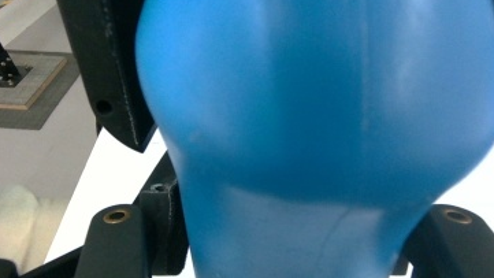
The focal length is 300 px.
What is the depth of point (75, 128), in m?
1.23
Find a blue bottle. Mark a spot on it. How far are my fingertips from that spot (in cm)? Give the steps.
Where the fingertips would meet: pixel (262, 163), depth: about 11.2 cm
Blue bottle: pixel (327, 88), depth: about 3.9 cm
Ahead = object depth - fingertip depth = 3.9 - 11.2 = -7.3 cm
Right of the fingertips: about 0.3 cm
Down from the fingertips: about -1.4 cm
Distance = sqrt(ahead^2 + right^2 + down^2) = sqrt((-7.3)^2 + 0.3^2 + (-1.4)^2) = 7.4 cm
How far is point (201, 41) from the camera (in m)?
0.04
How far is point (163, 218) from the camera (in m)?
0.08
